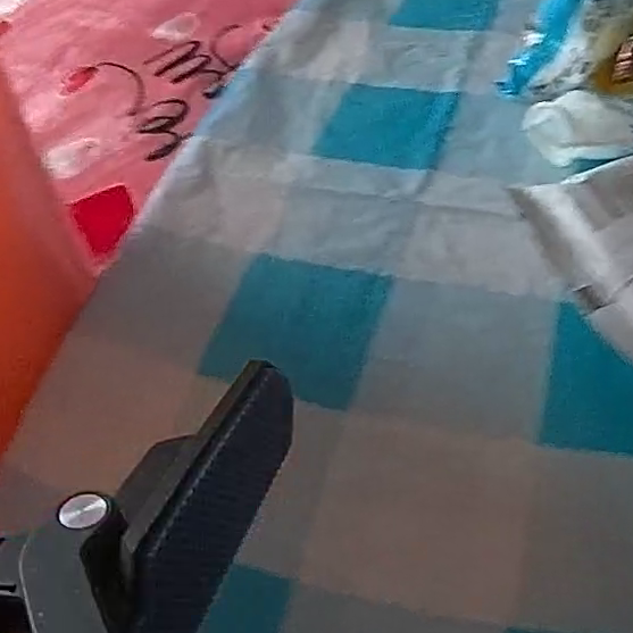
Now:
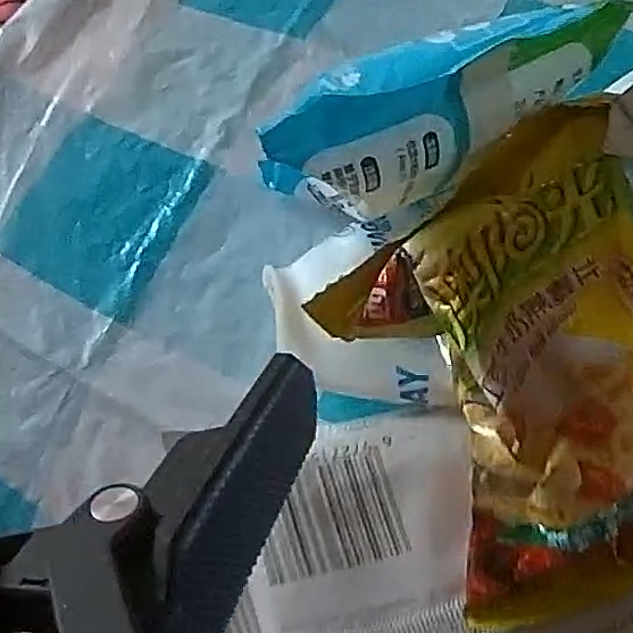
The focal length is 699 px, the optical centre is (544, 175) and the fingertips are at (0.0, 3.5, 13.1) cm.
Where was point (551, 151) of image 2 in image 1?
out of view
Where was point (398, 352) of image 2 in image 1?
[631, 115]
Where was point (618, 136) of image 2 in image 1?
out of view
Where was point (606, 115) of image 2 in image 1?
out of view
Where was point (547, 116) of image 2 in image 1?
out of view
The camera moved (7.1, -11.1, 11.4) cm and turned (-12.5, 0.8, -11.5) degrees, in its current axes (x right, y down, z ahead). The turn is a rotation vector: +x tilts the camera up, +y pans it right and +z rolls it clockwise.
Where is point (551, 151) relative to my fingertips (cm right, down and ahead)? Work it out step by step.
Match in image 1: out of view, so can't triangulate
Depth ≈ 13.7 cm
Right of the camera = (x − centre x) × depth ÷ focal length = (551 − 544) × 13.7 ÷ 699 = 0.1 cm
Down from the camera = (y − centre y) × depth ÷ focal length = (151 − 175) × 13.7 ÷ 699 = -0.5 cm
From the fingertips = (right, down, depth) − fingertips = (0.1, -0.5, 13.7) − (0.0, 3.5, 13.1) = (0.1, -4.0, 0.6) cm
Between the fingers? no
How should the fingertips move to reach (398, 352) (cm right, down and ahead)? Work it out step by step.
Match in image 1: (631, 115)
Lens distortion: small
Corrected for the turn = (631, 115) rotated by (12.5, -0.8, 11.5) degrees = (651, -24)
Disparity in y = -24 − 352 = -376 px
Pixels from centre = -24 − 175 = -199 px
Depth = (focal length × move down − pixels from centre × move ahead) ÷ disparity = (699 × (-11.1) − (-199) × 11.4) ÷ (-376) = (-7758.9 − (-2268.6)) ÷ (-376) = -5490.3 ÷ (-376) = 14.6 cm
Right of the camera ≈ -3.2 cm
Down from the camera ≈ 3.9 cm
From the fingertips = (right, down, depth) − fingertips = (-3.2, 3.9, 14.6) − (0.0, 3.5, 13.1) = (-3.2, 0.4, 1.5) cm
Between the fingers? maybe
